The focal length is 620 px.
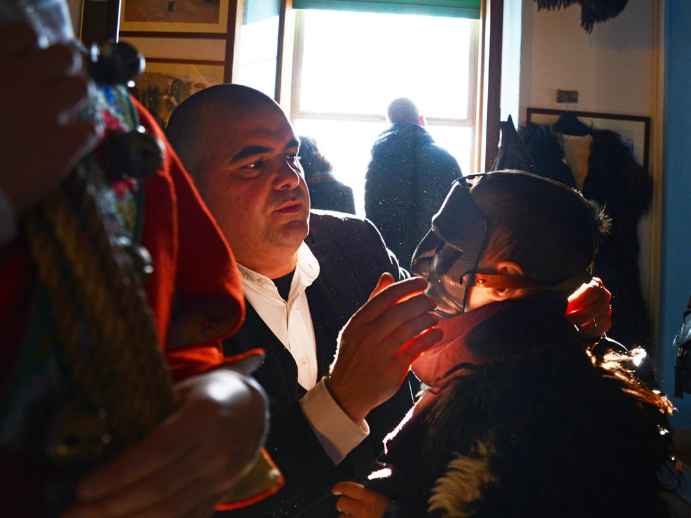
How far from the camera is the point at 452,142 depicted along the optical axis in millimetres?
3694

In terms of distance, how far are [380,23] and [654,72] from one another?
5.00 feet

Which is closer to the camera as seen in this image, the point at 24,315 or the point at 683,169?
the point at 24,315

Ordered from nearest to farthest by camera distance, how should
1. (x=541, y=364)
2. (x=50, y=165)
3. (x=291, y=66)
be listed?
(x=50, y=165) → (x=541, y=364) → (x=291, y=66)

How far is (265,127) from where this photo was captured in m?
1.34

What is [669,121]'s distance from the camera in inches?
117

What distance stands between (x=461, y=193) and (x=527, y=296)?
0.21m

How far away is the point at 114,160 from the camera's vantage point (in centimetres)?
44

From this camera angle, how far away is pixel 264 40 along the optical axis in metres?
3.29

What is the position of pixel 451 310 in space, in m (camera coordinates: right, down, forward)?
(0.19, 0.09, 1.12)

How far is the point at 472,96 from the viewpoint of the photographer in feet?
12.1

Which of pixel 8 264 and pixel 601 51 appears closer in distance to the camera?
pixel 8 264

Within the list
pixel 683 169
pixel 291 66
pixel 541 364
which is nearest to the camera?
pixel 541 364

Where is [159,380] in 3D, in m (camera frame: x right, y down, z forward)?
(-0.13, 0.08, 0.42)

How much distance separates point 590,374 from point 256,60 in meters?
2.69

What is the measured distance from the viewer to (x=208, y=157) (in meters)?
1.38

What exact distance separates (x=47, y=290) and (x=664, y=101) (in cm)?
318

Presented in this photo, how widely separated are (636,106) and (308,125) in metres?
1.79

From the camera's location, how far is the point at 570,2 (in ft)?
9.92

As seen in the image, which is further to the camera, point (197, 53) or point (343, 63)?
point (343, 63)

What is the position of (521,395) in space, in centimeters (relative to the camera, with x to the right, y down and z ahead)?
(26, 20, 94)

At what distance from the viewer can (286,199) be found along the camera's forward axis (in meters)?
1.30

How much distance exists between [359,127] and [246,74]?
0.85 m
